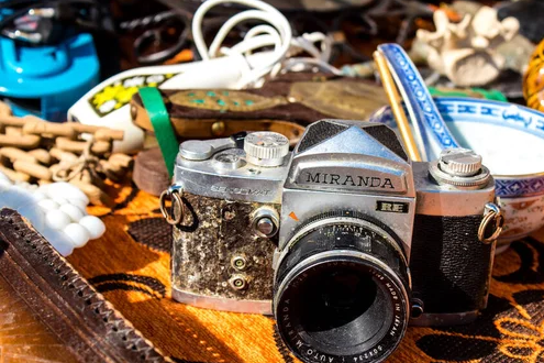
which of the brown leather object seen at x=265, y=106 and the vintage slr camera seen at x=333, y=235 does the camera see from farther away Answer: The more distant is the brown leather object.
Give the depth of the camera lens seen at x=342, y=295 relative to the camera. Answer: Approximately 54.3 cm.
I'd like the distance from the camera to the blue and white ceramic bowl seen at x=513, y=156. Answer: 62.9 cm from the camera.
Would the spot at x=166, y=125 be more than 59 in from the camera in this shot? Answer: No
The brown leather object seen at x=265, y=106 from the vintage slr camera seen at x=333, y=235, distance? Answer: Straight line: 16.6 cm.
